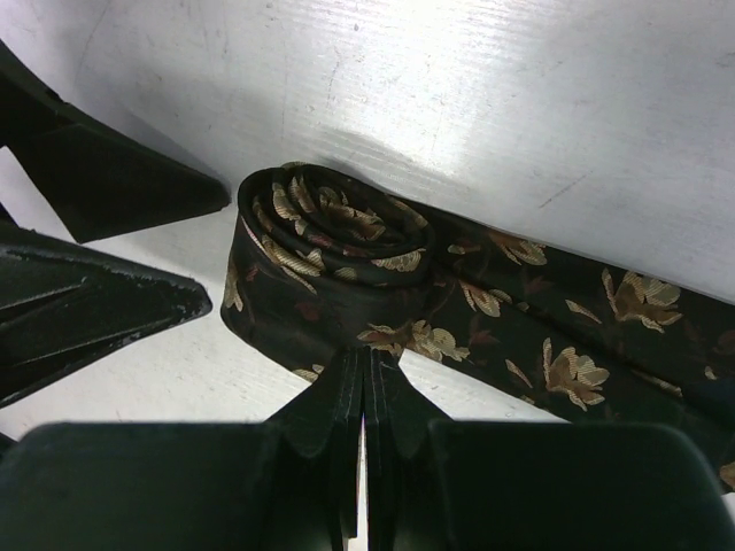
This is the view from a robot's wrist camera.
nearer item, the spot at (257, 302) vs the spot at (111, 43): the spot at (257, 302)
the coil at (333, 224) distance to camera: 16.2 cm
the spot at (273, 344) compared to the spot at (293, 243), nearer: the spot at (293, 243)
